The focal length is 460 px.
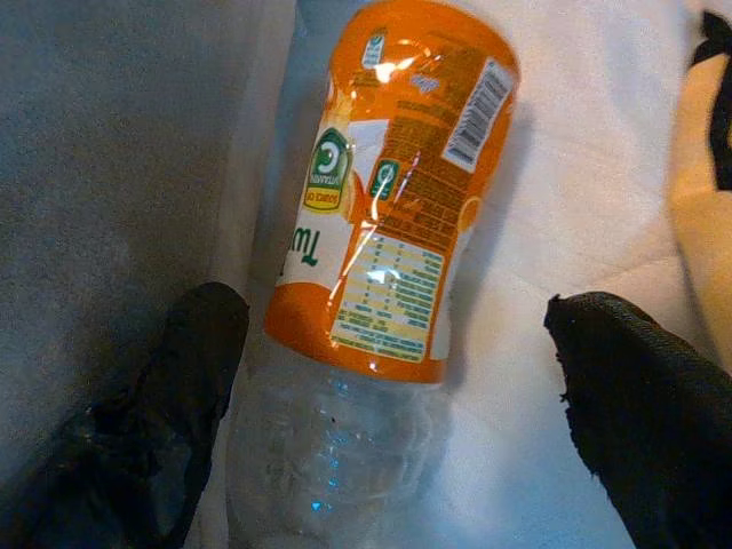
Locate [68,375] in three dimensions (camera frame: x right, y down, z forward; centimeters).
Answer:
(-4.9, 1.7, 7.7)

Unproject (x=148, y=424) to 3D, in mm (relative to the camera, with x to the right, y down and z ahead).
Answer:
(-29, 21, 62)

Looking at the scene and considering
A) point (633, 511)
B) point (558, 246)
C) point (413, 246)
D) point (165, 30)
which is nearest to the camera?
point (633, 511)

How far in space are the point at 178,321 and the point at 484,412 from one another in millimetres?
95

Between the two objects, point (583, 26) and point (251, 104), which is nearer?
point (251, 104)

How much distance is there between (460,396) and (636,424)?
71mm

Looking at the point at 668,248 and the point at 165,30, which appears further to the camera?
the point at 668,248

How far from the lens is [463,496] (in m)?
0.133

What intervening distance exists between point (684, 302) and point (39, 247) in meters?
0.149

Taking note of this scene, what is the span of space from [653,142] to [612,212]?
1.00 inches

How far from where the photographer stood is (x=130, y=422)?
0.201ft

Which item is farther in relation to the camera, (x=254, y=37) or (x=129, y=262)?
(x=254, y=37)

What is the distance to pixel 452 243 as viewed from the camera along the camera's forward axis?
125 millimetres

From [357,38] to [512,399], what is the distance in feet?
0.366

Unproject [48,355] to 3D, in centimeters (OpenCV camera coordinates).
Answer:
(-5.1, 1.4, 7.5)

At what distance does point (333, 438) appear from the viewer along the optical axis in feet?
0.416

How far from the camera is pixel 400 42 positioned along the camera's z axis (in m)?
0.118

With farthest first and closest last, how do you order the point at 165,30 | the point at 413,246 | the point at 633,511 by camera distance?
the point at 413,246 → the point at 165,30 → the point at 633,511

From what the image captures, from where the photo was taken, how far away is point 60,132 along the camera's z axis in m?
0.079

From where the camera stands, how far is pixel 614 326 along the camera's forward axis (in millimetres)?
79

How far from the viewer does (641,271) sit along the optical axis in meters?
0.133

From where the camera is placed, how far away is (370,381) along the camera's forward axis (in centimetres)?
13.0

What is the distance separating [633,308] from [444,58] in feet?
0.247
